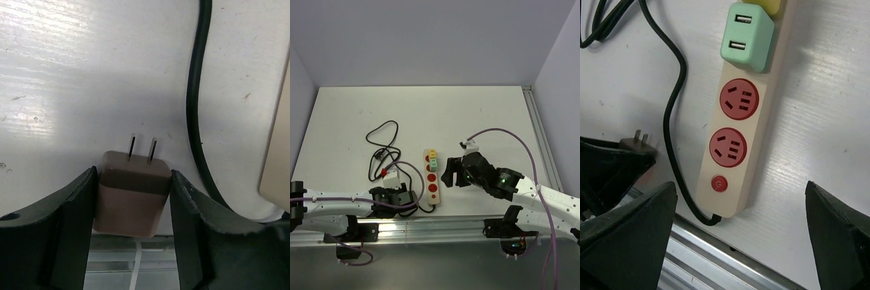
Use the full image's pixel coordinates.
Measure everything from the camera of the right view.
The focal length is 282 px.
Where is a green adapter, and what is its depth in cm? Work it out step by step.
Pixel: (746, 37)
Edges: (742, 66), (755, 4)
Size in pixels = sqrt((755 - 742)**2 + (66 - 4)**2) = 63 px
Actual size ~ 4.2 cm
Distance = focal length * actual size / size in pixels = 282 * 4.2 / 63 = 18.8 cm
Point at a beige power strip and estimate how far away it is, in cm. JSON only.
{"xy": [744, 128], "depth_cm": 25.2}
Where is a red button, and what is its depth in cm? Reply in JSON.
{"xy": [719, 183], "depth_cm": 26.4}
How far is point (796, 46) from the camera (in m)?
0.26
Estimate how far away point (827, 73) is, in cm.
24.6
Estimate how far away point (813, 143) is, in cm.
25.6
